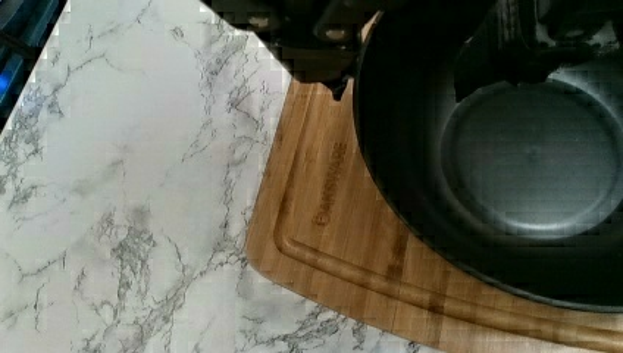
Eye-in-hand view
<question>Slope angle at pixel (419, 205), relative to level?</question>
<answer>64°.</answer>
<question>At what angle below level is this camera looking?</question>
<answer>65°.</answer>
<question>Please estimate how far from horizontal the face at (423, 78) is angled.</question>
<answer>60°.</answer>
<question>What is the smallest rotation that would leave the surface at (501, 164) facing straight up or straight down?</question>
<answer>2°.</answer>
